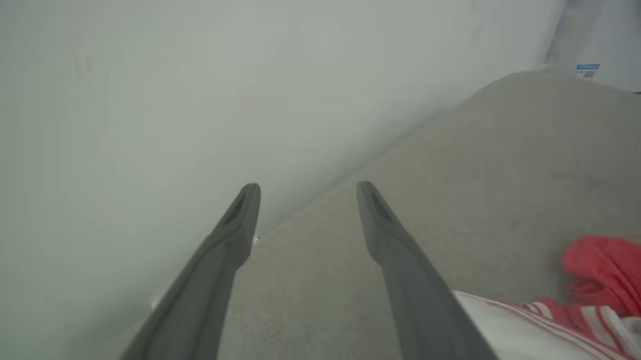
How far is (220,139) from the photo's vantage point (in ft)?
1.340

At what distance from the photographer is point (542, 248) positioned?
251 mm

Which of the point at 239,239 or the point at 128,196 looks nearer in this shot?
the point at 239,239

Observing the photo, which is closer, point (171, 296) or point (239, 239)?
point (171, 296)

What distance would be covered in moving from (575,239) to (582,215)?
4.0cm

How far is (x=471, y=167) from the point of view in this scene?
1.165 ft

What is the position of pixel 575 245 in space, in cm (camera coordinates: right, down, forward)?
(26.5, 7.6, 23.9)

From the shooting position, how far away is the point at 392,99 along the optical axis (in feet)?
1.786

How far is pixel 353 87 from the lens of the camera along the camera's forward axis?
477 mm

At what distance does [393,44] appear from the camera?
46.5 centimetres

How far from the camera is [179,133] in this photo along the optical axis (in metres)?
0.374

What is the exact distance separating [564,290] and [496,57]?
636mm

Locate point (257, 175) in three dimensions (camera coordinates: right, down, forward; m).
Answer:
(-0.121, 0.006, 0.484)

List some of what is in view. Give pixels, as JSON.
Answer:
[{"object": "garment", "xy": [596, 270]}]

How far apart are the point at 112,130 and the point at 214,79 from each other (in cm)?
15.6

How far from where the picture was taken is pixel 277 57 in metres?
0.380

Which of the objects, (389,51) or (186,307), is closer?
(186,307)

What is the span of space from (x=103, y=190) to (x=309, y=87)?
1.200ft
